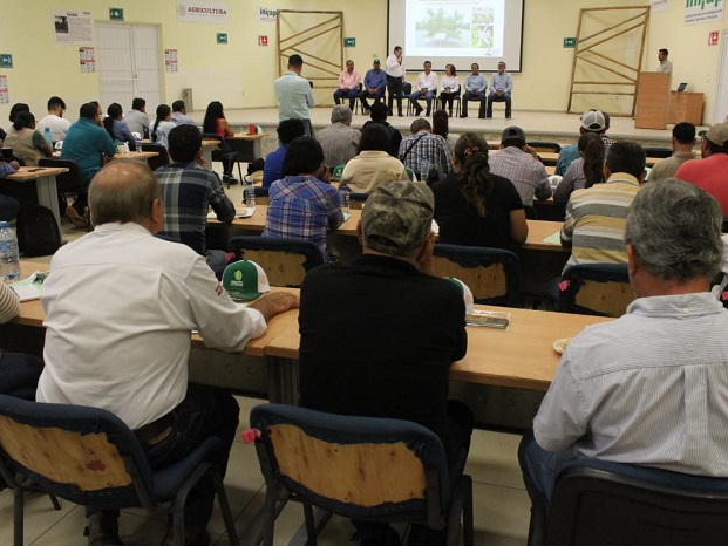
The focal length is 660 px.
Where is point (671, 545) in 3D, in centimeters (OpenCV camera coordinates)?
(59, 52, 126)

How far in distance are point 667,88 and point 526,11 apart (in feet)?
13.5

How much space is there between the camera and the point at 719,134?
3865 mm

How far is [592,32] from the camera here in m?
13.6

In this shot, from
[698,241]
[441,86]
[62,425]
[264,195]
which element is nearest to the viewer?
[698,241]

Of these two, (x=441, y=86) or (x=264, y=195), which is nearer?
(x=264, y=195)

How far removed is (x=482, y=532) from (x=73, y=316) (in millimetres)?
1479

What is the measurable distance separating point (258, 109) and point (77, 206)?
27.7 ft

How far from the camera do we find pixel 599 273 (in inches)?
103

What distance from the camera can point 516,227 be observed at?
3279mm

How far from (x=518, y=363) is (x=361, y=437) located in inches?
24.8

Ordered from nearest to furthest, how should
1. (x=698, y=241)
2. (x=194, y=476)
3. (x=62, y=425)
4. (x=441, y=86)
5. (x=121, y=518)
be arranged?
(x=698, y=241) → (x=62, y=425) → (x=194, y=476) → (x=121, y=518) → (x=441, y=86)

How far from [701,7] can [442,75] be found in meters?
5.04

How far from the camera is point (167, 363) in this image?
1.82 meters

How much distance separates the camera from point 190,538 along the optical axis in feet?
6.92

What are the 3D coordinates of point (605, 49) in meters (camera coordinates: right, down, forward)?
(4.95, -4.58, 13.56)

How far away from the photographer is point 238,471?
2.60 metres

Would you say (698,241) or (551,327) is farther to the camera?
(551,327)

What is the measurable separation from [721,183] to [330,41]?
12.4 meters

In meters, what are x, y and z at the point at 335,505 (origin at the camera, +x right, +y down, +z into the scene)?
(-0.07, 0.56, 1.61)

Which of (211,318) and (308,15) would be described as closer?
(211,318)

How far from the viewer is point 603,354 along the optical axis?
4.27ft

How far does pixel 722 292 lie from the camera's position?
2533 mm
